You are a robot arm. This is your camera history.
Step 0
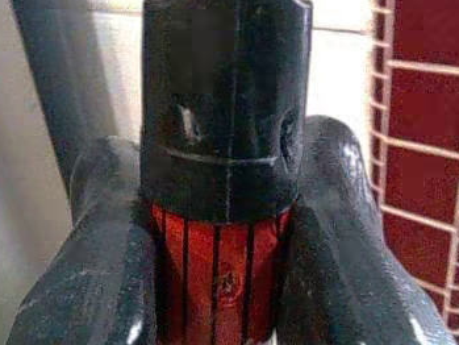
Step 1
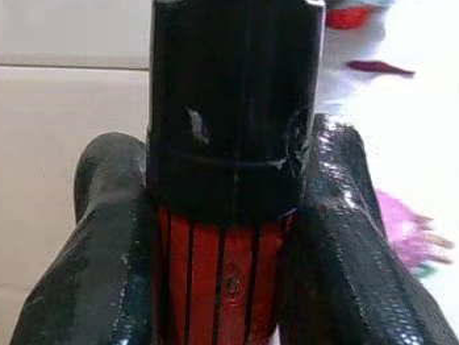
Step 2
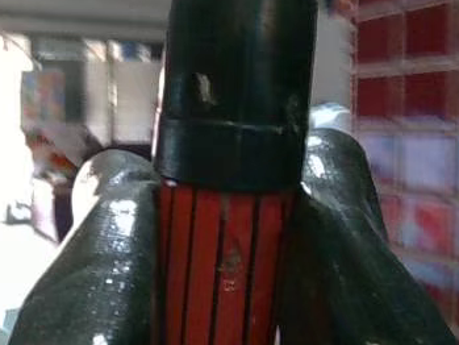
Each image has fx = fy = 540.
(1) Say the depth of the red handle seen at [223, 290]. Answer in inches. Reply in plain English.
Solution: It's roughly 3.1 inches from the lens.
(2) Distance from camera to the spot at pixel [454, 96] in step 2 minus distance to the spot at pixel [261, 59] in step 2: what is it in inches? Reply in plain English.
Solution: by 13.9 inches
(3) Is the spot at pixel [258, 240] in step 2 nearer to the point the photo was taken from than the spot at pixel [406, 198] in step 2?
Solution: Yep.
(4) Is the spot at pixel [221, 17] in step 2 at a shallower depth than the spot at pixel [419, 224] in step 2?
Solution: Yep.
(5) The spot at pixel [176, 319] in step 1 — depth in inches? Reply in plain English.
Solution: It's 3.2 inches away.
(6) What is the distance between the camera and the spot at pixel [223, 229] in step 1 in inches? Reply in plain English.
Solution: I'd estimate 2.9 inches.
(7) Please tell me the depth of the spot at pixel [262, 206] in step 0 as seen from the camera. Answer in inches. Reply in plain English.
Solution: Roughly 2.8 inches from the viewpoint.
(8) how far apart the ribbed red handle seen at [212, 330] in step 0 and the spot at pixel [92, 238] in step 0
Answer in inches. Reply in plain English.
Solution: Somewhere around 1.0 inches.
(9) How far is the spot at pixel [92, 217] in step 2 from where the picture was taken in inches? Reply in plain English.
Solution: The spot at pixel [92, 217] in step 2 sits about 2.9 inches away.
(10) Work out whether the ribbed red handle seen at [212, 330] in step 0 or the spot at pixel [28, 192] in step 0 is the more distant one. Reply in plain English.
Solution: The spot at pixel [28, 192] in step 0 is more distant.
